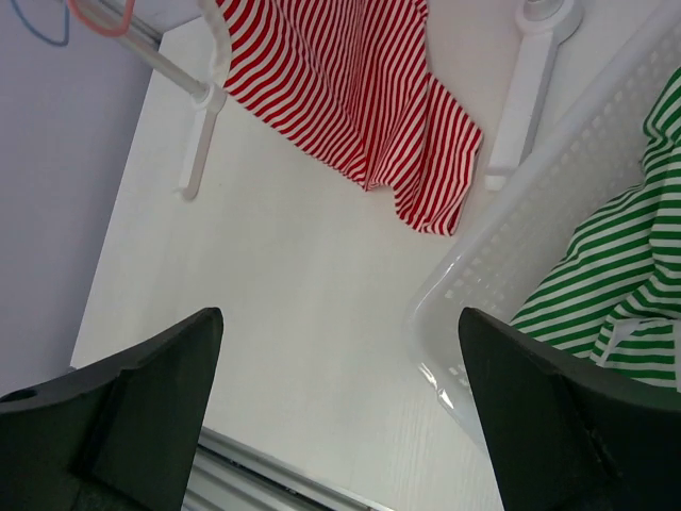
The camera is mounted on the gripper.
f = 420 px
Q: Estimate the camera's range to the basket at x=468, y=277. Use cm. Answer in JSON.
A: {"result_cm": 31.0}
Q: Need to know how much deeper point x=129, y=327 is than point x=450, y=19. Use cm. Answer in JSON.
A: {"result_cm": 21.0}
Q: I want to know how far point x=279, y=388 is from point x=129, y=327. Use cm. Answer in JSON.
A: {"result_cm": 34.8}
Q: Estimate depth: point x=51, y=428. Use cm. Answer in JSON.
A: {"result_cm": 6.2}
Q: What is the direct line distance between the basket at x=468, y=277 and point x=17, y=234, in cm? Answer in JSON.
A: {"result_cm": 79.4}
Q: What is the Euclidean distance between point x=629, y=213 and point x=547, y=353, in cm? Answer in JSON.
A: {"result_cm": 24.9}
